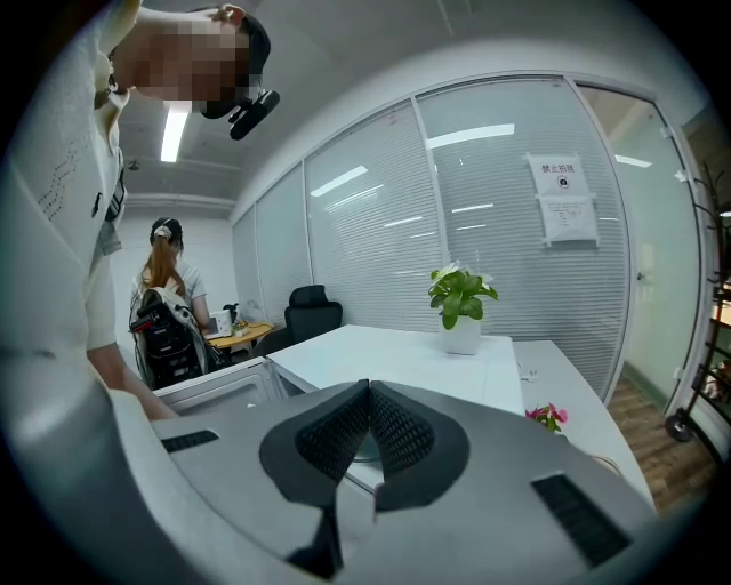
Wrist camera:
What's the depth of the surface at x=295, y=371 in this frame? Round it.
Somewhere near 27 centimeters.

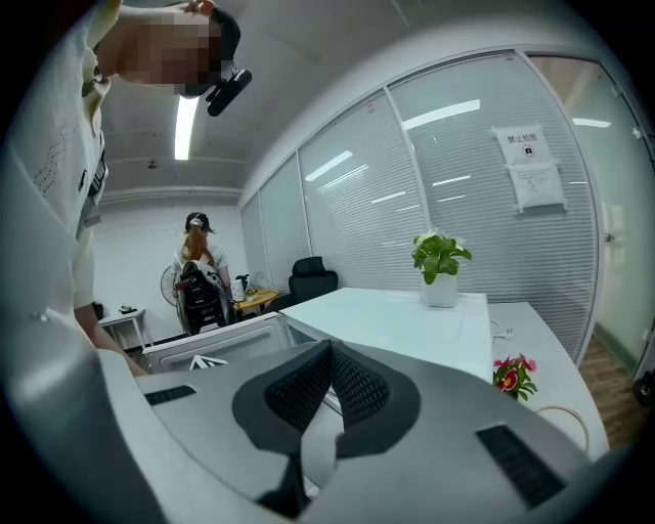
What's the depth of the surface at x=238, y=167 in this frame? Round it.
Somewhere near 307 centimeters.

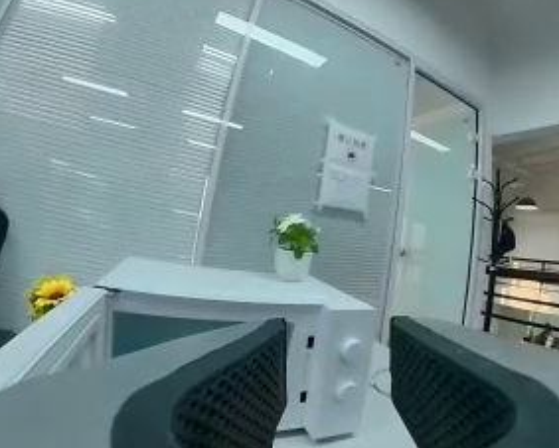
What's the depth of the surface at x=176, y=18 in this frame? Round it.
Somewhere near 121 centimeters.

